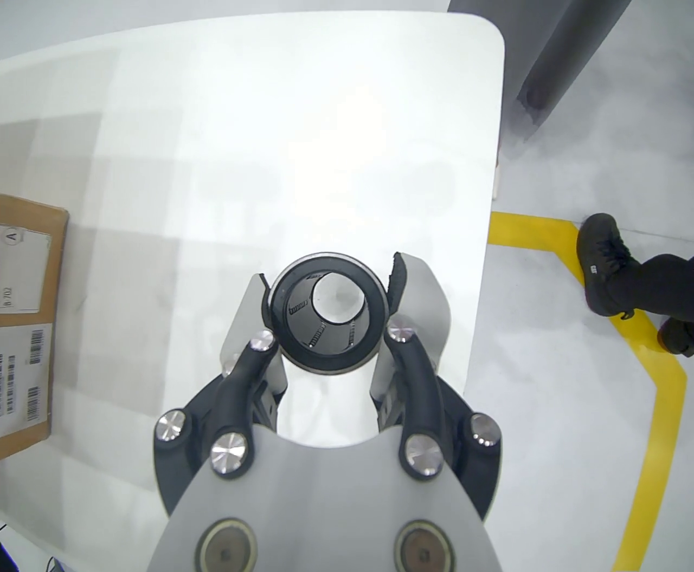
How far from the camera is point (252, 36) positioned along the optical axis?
222mm

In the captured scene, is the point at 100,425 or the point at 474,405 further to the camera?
the point at 474,405

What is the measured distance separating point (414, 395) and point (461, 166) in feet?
0.585

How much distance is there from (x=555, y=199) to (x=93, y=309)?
106.3 cm

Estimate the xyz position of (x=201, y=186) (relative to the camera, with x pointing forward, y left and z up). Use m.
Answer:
(0.223, 0.117, 0.077)

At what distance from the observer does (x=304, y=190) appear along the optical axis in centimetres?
20.7

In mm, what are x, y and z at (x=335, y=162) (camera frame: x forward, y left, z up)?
(203, 0, 89)

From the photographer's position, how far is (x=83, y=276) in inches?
9.44

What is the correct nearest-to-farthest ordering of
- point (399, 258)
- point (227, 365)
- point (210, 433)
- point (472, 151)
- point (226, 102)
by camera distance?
point (210, 433) < point (227, 365) < point (399, 258) < point (472, 151) < point (226, 102)

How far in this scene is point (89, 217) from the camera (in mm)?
242

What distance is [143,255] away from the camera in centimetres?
23.0

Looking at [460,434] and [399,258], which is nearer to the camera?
[460,434]

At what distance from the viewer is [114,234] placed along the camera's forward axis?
0.236m

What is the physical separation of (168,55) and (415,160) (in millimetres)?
262

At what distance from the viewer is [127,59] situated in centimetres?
24.5

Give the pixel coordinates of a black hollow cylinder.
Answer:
(325,341)

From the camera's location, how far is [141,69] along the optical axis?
241 mm

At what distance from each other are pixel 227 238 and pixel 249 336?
148 millimetres
